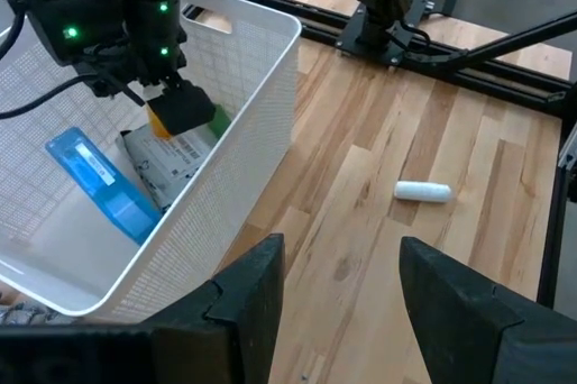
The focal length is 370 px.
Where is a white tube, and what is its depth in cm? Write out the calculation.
Position in the image: (422, 191)
Edge pixels: (394, 190), (452, 194)
Size in pixels = √((452 - 394)² + (194 - 190)²) = 58 px
True size ≈ 8.5 cm
Depth = focal length × true size / size in pixels = 370 × 8.5 / 58 = 54.2 cm
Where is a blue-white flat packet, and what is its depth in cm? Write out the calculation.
Position in the image: (100, 183)
Edge pixels: (90, 198), (118, 169)
Size in pixels = √((118 - 90)² + (198 - 169)²) = 40 px
True size ≈ 4.2 cm
Depth = focal length × true size / size in pixels = 370 × 4.2 / 40 = 38.9 cm
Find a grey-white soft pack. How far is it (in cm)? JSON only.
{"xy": [166, 161], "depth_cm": 51.7}
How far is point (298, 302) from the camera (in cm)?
47.6
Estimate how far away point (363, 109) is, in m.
0.637
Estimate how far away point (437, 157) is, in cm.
59.1
